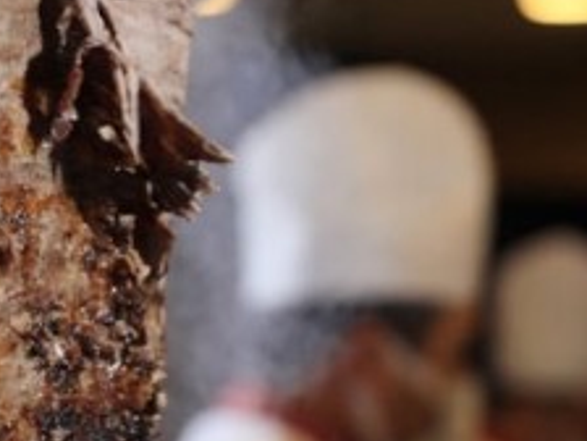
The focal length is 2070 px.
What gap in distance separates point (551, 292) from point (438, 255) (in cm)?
324

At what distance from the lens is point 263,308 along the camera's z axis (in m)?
3.74

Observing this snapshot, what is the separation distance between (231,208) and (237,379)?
12.1 inches

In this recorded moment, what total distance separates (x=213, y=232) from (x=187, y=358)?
0.20m

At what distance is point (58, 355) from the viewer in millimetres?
1023

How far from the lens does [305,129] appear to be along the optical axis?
3.70 metres

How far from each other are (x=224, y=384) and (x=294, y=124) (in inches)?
19.4

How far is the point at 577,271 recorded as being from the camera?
6.88m

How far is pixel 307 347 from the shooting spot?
3602mm

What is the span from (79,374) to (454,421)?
367 centimetres

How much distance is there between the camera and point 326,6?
24.2 ft

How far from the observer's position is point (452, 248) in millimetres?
3785

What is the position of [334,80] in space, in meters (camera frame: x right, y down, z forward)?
(0.07, -0.26, 3.85)

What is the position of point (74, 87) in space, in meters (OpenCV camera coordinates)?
(-0.11, -0.06, 1.00)

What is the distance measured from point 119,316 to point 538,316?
19.3 ft

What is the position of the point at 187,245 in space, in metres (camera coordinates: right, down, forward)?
(-0.15, 0.04, 2.98)

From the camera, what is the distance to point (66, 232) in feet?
3.38

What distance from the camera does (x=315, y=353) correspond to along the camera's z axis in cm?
359
